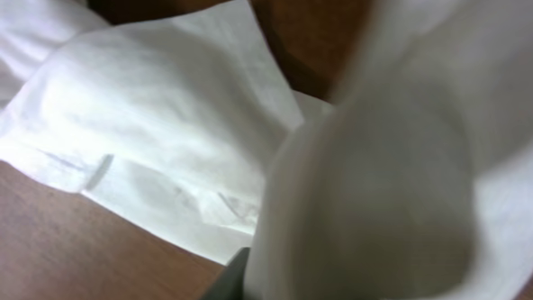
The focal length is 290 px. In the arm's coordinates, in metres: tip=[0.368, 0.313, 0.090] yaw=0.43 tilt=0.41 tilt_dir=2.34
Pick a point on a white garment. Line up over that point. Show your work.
White garment: pixel (153, 113)
Spot straight below the gripper: (307, 204)
Offset right in the picture ≈ -0.077 m
Offset up in the picture ≈ 0.055 m
Picture right, in the arm's axes = (cos(yaw), sin(yaw)) = (cos(0.43), sin(0.43)) = (0.909, 0.417)
Picture up, in the arm's axes = (-sin(yaw), cos(yaw)) = (-0.417, 0.909)
Move = offset right × picture right + offset up × picture up = -0.077 × (0.909, 0.417) + 0.055 × (-0.417, 0.909) = (-0.093, 0.018) m
New position = tip + move = (0.368, 0.313) + (-0.093, 0.018) = (0.275, 0.331) m
Length of the move = √((-0.093)² + 0.018²) = 0.095 m
Lined up before moving (within 0.02 m)? 0.095 ≥ 0.02, so no
